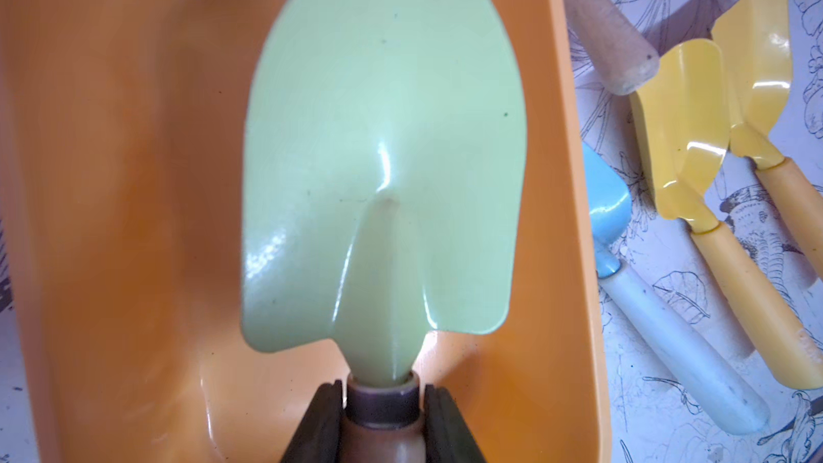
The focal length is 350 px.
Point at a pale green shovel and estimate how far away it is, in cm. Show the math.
Pixel: (383, 121)
Edge pixels: (244, 138), (524, 169)
Apparent span = sqrt((524 - 244)^2 + (169 - 138)^2) = 282 px
True span ≈ 6.2 cm
Depth = focal length * true span / apparent span = 350 * 6.2 / 282 = 7.7 cm
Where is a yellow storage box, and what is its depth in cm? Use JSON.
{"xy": [95, 175], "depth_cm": 11.0}
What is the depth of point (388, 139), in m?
0.075
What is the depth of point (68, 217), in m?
0.095
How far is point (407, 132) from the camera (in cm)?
7.5
